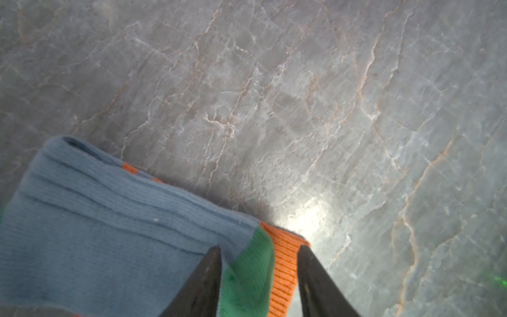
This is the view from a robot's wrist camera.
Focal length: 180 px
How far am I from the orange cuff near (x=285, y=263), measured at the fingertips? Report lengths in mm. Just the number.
26
